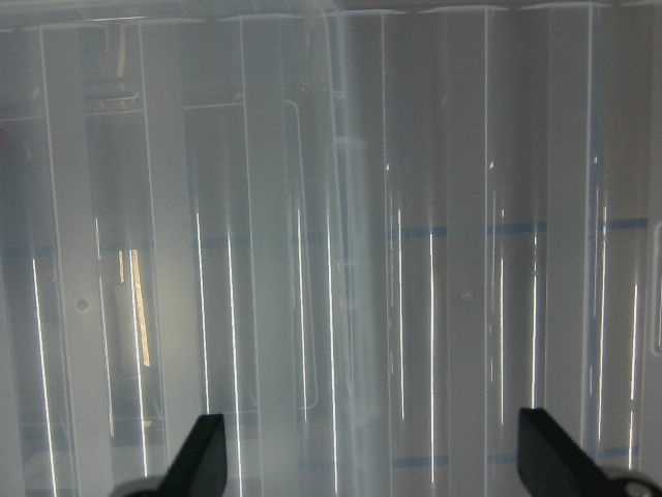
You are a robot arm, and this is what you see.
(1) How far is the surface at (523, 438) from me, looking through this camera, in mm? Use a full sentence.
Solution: Seen from the camera, the surface at (523, 438) lies at a depth of 142 mm.
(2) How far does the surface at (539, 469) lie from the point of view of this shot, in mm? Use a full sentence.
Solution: The surface at (539, 469) is at a depth of 130 mm.
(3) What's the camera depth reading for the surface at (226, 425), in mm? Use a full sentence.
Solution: Relative to the camera, the surface at (226, 425) sits at a depth of 435 mm.
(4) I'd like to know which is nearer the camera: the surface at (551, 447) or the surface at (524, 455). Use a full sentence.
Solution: The nearer to the camera, of the surface at (551, 447) and the surface at (524, 455), is the surface at (551, 447).
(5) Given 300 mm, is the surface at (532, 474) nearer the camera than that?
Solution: yes
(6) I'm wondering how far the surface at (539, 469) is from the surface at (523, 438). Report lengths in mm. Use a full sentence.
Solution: Measured point to point, the surface at (523, 438) and the surface at (539, 469) are 12 mm apart.
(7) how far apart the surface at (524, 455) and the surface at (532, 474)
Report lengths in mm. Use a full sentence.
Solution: The 3D distance between the surface at (524, 455) and the surface at (532, 474) comes to 7 mm.
